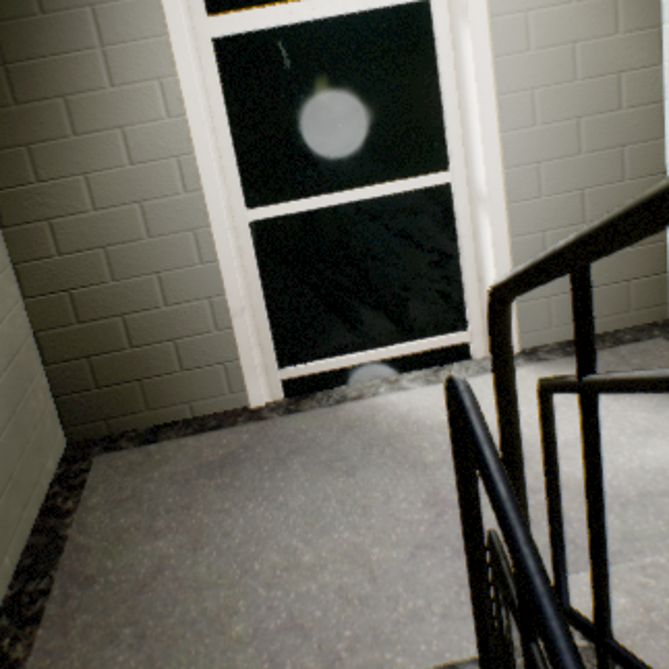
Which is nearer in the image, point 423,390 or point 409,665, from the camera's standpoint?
point 409,665

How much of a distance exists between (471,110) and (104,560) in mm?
2332

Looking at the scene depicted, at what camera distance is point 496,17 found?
8.81ft

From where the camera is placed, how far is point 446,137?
3.06 m

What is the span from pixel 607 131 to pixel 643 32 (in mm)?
449

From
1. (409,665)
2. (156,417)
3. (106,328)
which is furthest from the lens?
(156,417)

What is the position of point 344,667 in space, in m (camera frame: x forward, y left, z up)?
(2.01, -0.02, -0.88)

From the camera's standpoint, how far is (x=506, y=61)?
2.77m

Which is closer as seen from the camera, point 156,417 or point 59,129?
point 59,129

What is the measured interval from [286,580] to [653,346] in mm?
2012

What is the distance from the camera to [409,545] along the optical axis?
2362 millimetres

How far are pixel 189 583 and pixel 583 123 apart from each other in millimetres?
2457

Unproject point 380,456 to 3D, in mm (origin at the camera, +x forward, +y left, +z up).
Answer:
(2798, -171, -461)

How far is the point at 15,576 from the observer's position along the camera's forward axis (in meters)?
2.49

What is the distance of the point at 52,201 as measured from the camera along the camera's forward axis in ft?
8.96

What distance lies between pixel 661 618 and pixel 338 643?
34.8 inches

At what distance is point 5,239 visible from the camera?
2.77 meters

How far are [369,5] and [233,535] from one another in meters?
2.22

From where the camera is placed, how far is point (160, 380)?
10.4 ft

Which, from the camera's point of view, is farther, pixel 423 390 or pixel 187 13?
pixel 423 390

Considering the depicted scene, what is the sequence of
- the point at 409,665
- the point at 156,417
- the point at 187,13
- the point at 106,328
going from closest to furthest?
the point at 409,665, the point at 187,13, the point at 106,328, the point at 156,417

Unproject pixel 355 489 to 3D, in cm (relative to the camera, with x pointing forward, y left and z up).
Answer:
(264, -7, -56)

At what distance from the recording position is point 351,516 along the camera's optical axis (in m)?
2.52
